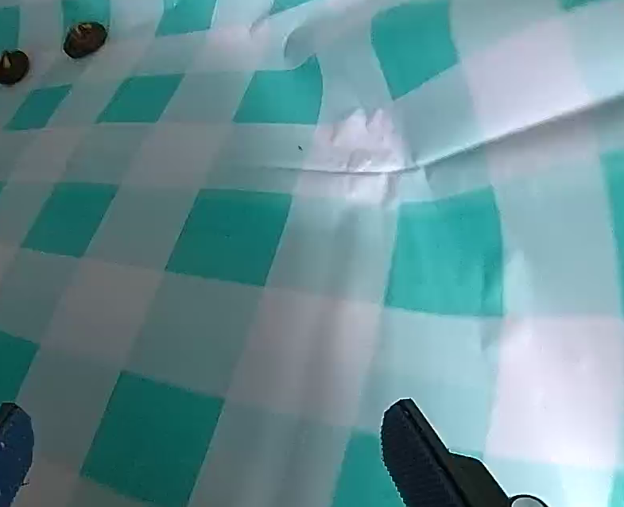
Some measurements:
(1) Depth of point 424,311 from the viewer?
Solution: About 210 mm from the camera.
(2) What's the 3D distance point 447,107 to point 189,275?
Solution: Around 150 mm, point to point.
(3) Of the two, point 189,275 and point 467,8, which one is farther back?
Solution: Farther: point 189,275
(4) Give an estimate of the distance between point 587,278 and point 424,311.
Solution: 74 mm or so.
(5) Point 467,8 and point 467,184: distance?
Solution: Straight line: 82 mm.
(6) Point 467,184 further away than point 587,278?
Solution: yes
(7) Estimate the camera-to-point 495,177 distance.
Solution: Roughly 199 mm.
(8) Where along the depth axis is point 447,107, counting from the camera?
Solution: It's roughly 215 mm from the lens.
